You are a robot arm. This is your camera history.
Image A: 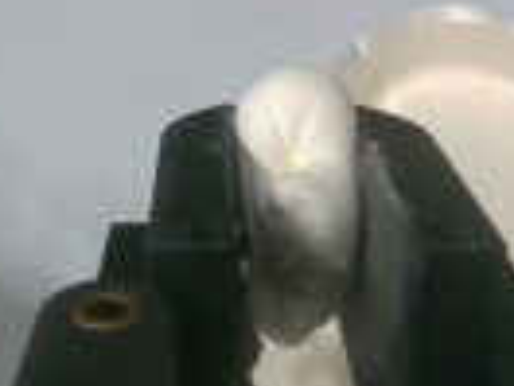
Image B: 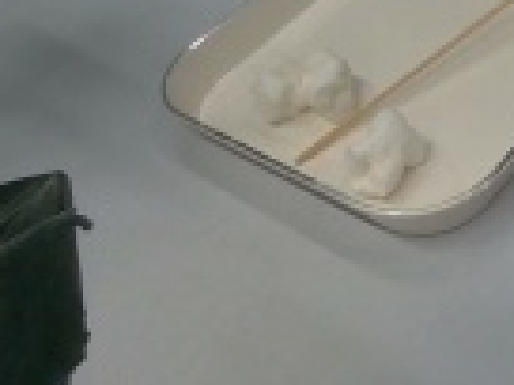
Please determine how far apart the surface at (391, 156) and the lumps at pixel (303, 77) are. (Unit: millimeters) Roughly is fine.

51

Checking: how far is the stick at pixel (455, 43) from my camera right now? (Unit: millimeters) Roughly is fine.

306

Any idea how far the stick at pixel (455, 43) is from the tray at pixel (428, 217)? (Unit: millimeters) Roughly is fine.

98

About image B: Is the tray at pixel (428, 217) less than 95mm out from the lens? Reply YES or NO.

NO

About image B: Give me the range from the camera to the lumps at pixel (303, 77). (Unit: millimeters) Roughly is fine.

298

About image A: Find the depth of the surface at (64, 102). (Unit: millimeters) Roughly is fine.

310

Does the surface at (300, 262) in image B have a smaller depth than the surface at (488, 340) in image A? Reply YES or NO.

NO

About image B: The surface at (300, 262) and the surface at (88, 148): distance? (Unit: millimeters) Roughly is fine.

121

